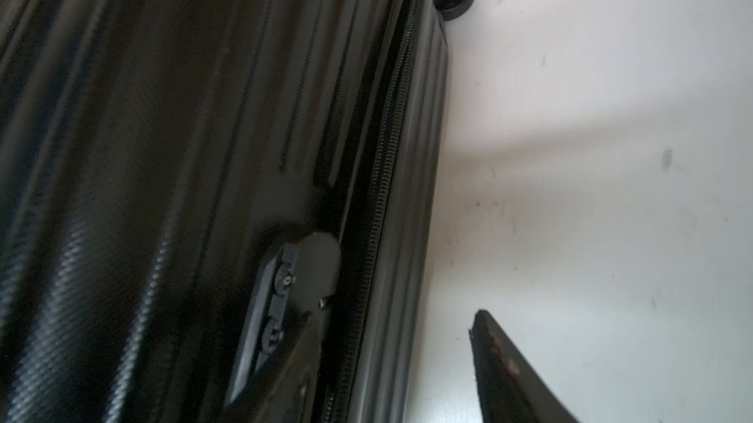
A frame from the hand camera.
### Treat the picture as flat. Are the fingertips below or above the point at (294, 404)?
Above

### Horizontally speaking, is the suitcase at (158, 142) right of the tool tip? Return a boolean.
False

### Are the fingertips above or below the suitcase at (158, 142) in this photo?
Below

